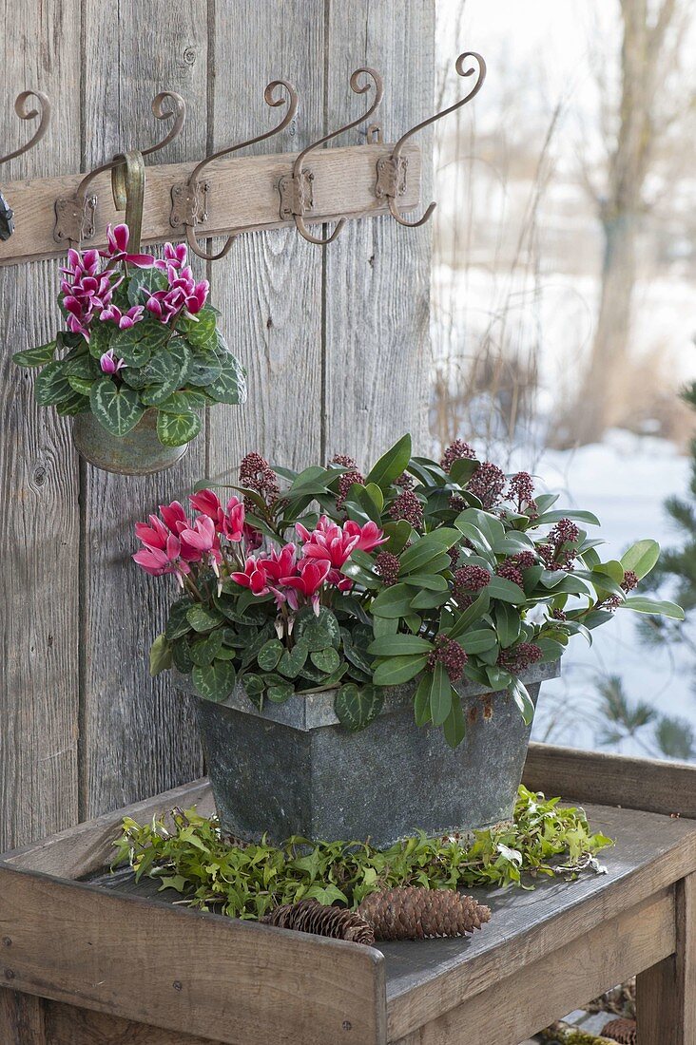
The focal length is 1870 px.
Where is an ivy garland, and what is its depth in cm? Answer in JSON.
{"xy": [356, 863], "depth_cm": 167.7}
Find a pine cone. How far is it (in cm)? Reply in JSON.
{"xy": [422, 913], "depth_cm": 158.3}
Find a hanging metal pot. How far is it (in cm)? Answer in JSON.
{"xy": [125, 447], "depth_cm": 166.7}
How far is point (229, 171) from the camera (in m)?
1.870
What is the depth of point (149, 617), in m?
1.863
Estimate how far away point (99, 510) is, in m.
1.798
